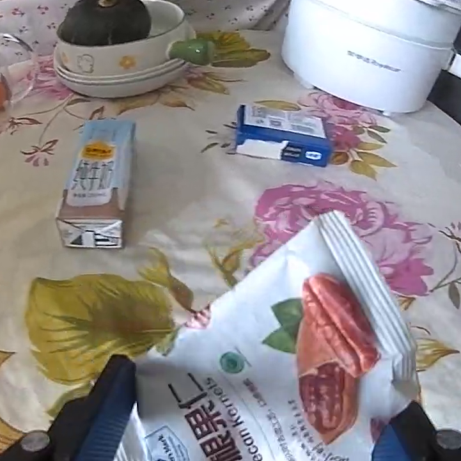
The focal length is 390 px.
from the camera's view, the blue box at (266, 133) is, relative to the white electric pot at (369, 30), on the left.
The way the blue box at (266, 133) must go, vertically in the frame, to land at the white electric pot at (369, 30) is up.
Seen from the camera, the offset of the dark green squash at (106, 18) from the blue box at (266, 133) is 16.2 centimeters left, 13.4 centimeters up and 1.6 centimeters back.
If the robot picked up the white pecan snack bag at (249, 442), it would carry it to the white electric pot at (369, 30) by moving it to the right in the frame.
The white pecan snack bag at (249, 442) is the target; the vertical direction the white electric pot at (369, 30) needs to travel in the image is down.
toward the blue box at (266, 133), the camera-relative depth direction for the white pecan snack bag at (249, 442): farther
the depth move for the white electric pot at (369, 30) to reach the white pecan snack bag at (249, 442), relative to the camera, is closer
